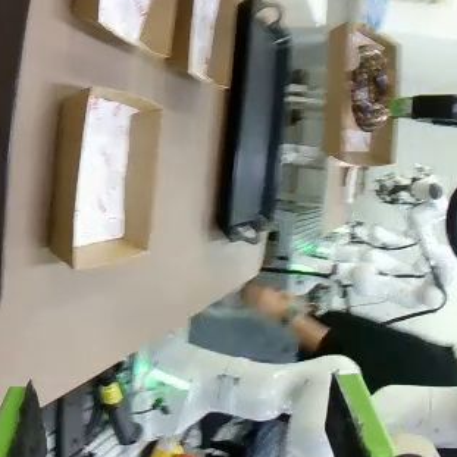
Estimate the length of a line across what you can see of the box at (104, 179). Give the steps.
True size ≈ 15.5 cm
Opposite edges: (98, 265), (111, 89)
Apparent size = √((111 − 98)² + (265 − 89)²) = 176 px
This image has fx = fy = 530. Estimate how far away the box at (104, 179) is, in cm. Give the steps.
Depth = focal length × true size / apparent size = 530 × 15.5 / 176 = 46.7 cm
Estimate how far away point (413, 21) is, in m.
3.851
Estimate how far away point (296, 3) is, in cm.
134.7
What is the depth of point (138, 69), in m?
0.511
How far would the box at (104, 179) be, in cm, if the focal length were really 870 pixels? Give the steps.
Depth = focal length × true size / apparent size = 870 × 15.5 / 176 = 76.6 cm
